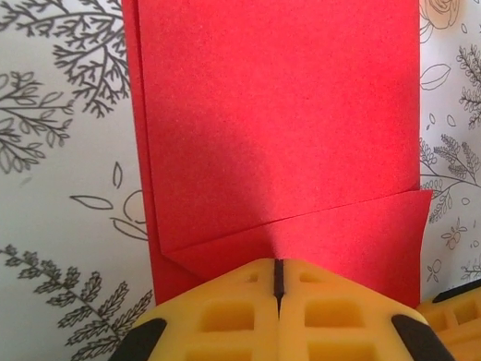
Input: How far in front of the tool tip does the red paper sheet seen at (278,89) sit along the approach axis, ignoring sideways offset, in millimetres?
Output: about 21 millimetres
